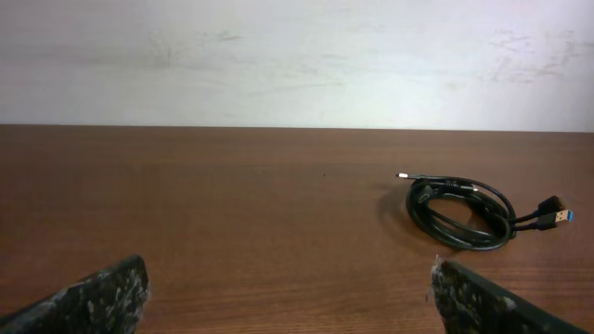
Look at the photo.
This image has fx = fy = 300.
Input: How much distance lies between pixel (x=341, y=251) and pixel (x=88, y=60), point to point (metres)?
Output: 0.549m.
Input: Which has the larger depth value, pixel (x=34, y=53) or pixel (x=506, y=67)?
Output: Pixel (x=506, y=67).
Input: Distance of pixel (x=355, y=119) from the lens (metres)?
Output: 0.641m.
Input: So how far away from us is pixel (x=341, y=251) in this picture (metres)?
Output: 0.336m.
